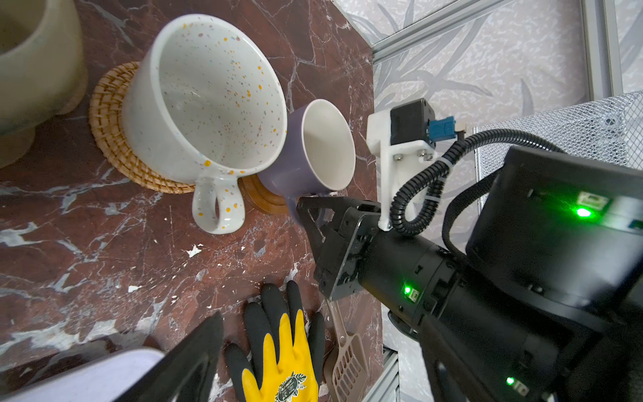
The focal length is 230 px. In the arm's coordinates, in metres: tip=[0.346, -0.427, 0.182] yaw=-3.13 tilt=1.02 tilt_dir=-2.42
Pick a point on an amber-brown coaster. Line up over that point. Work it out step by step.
Amber-brown coaster: pixel (260, 198)
Where the gripper would land: (167, 279)
Gap right in the image ≈ 0.085 m
Gap up in the image ≈ 0.075 m
Image right, in the arm's axes = (cos(yaw), sin(yaw)) = (cos(-3.13), sin(-3.13)) = (-1.000, -0.012)
Image up, in the arm's axes = (-sin(yaw), cos(yaw)) = (0.012, -1.000)
Move = gap right × image right + gap up × image up = 0.085 × (-1.000, -0.012) + 0.075 × (0.012, -1.000) = (-0.084, -0.076) m
Goal = tip + move = (0.346, -0.427) + (-0.084, -0.076) = (0.262, -0.503) m
Length of the move = √((-0.084)² + (-0.076)²) = 0.113 m
Lined up before the move (within 0.02 m)? 0.113 ≥ 0.02, so no
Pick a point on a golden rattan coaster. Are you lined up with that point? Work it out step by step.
Golden rattan coaster: pixel (111, 139)
Where the gripper would land: (167, 279)
Gap right in the image ≈ -0.047 m
Gap up in the image ≈ 0.104 m
Image right, in the arm's axes = (cos(yaw), sin(yaw)) = (cos(-3.13), sin(-3.13)) = (-1.000, -0.012)
Image up, in the arm's axes = (-sin(yaw), cos(yaw)) = (0.012, -1.000)
Move = gap right × image right + gap up × image up = -0.047 × (-1.000, -0.012) + 0.104 × (0.012, -1.000) = (0.048, -0.103) m
Goal = tip + move = (0.346, -0.427) + (0.048, -0.103) = (0.394, -0.530) m
Length of the move = √(0.048² + (-0.103)²) = 0.114 m
Lined up (within 0.02 m)? 0.114 ≥ 0.02, so no
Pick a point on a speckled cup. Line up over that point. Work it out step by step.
Speckled cup: pixel (208, 104)
Where the gripper would land: (167, 279)
Gap right in the image ≈ 0.017 m
Gap up in the image ≈ 0.153 m
Image right, in the arm's axes = (cos(yaw), sin(yaw)) = (cos(-3.13), sin(-3.13)) = (-1.000, -0.012)
Image up, in the arm's axes = (-sin(yaw), cos(yaw)) = (0.012, -1.000)
Move = gap right × image right + gap up × image up = 0.017 × (-1.000, -0.012) + 0.153 × (0.012, -1.000) = (-0.015, -0.153) m
Goal = tip + move = (0.346, -0.427) + (-0.015, -0.153) = (0.331, -0.580) m
Length of the move = √((-0.015)² + (-0.153)²) = 0.154 m
Lined up before the move (within 0.02 m)? 0.154 ≥ 0.02, so no
